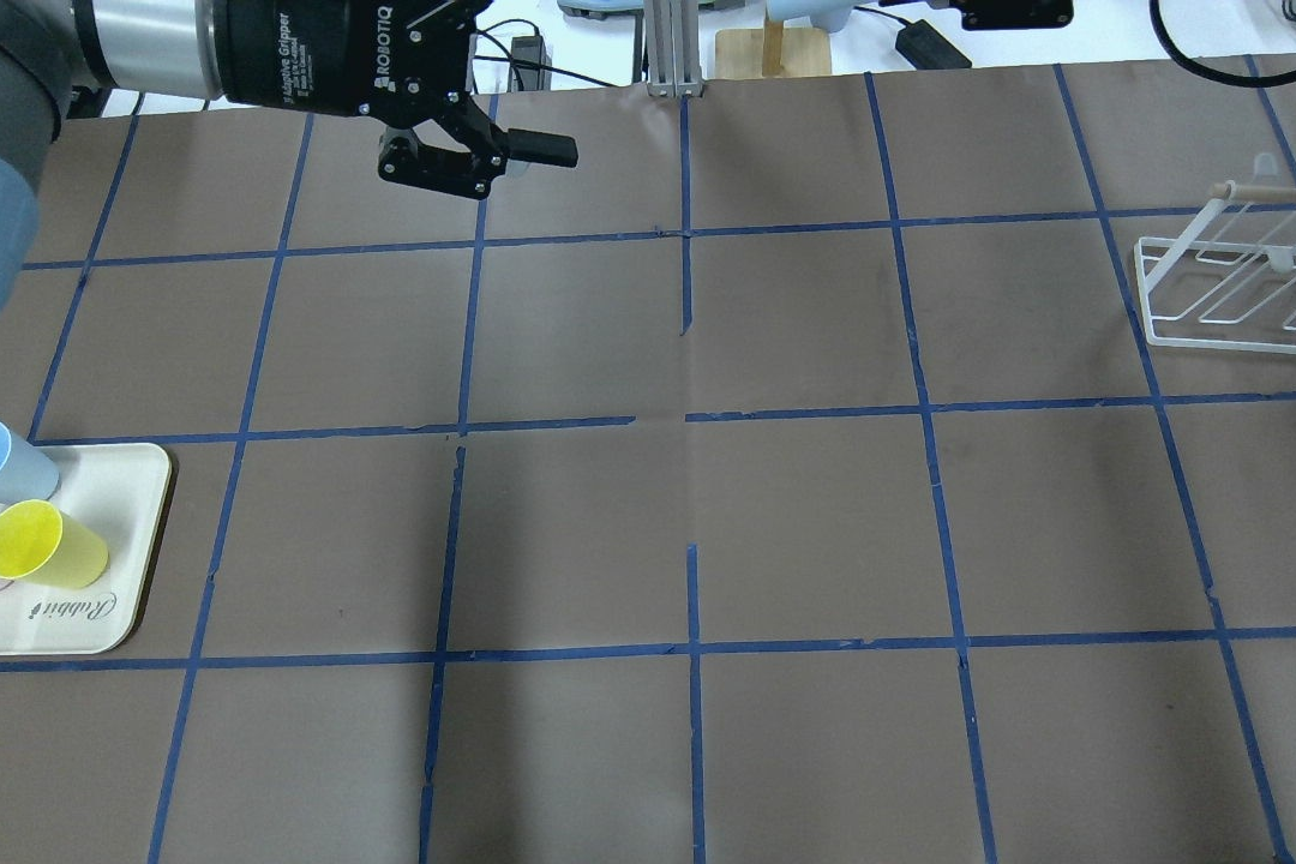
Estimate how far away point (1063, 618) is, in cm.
77.7
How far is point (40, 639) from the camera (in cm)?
82.1
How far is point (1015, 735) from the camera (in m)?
0.740
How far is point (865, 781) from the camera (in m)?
0.731
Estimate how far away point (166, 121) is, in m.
1.113
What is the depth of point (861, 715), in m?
0.753
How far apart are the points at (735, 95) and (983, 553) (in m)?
0.640
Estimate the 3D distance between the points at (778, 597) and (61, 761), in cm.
68.1
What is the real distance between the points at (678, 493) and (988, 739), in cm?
36.0
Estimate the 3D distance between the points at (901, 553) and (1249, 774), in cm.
33.7
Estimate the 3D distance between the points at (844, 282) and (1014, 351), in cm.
19.7
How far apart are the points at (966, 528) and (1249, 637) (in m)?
0.263
